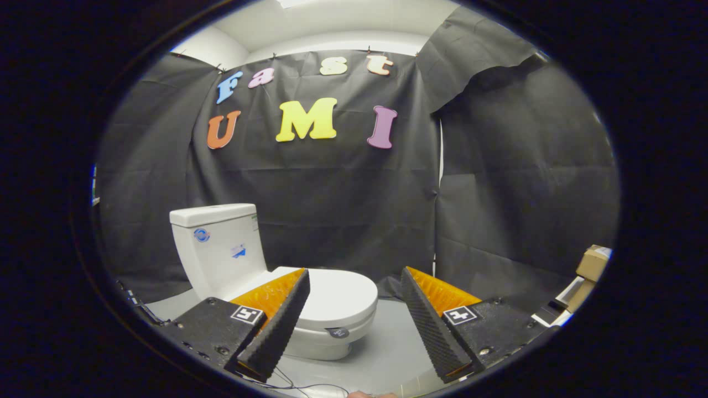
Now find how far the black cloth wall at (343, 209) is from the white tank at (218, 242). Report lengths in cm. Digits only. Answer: 78.5
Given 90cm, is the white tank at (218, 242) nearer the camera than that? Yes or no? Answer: Yes.
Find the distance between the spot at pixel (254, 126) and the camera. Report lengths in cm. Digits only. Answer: 98.1
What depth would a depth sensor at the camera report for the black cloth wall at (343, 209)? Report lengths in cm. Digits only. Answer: 111.6
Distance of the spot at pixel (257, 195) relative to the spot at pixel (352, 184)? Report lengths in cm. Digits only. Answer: 65.4
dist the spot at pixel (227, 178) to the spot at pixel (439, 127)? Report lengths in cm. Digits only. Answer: 146.8
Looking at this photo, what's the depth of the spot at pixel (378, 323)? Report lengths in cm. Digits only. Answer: 76.6
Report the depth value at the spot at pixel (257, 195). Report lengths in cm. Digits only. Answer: 106.9
